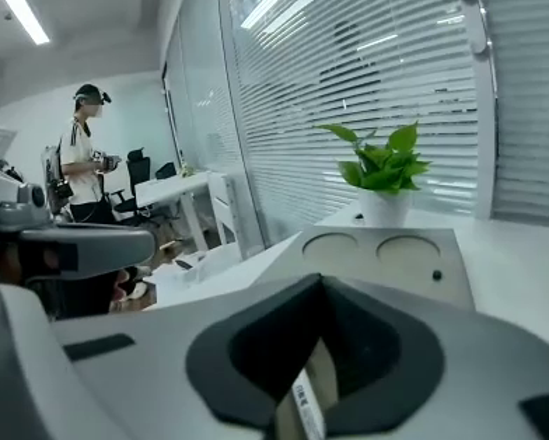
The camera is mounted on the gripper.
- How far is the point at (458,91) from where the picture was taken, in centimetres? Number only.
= 24.3
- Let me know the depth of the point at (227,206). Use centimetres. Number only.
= 85.0
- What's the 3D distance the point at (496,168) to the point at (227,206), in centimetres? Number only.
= 84.4
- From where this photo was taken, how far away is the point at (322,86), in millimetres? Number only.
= 516
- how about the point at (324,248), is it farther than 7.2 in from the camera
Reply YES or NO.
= YES
